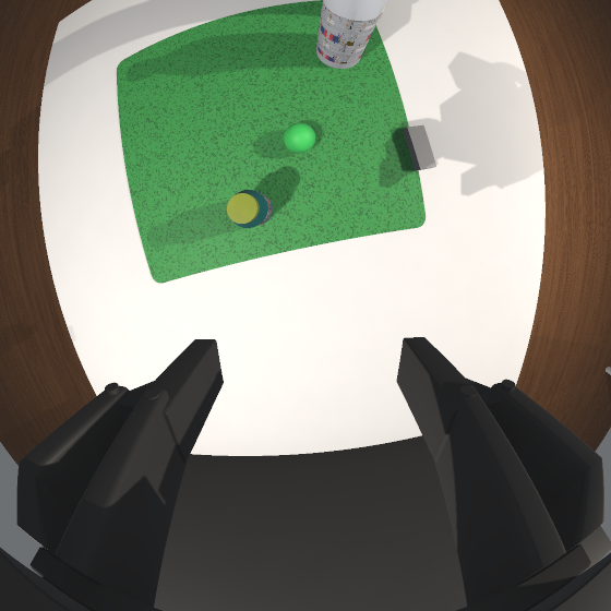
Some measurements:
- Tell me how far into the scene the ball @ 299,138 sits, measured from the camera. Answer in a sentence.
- The ball @ 299,138 has a depth from the camera of 270 millimeters.
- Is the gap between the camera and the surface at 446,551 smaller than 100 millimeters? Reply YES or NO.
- NO
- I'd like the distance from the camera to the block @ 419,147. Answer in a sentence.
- The scene depth at the block @ 419,147 is 293 millimeters.
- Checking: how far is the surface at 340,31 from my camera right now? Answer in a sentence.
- The distance between the lens and the surface at 340,31 is 180 millimeters.
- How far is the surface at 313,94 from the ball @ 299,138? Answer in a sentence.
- Between the surface at 313,94 and the ball @ 299,138, the distance is 90 millimeters.
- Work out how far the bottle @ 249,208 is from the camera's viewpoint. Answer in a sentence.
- From the look of it, the bottle @ 249,208 is 241 millimeters from the camera.
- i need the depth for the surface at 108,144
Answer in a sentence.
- The surface at 108,144 is at a depth of 285 millimeters.
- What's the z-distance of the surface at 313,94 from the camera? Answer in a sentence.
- From the viewpoint of this photo, the surface at 313,94 is 281 millimeters away.
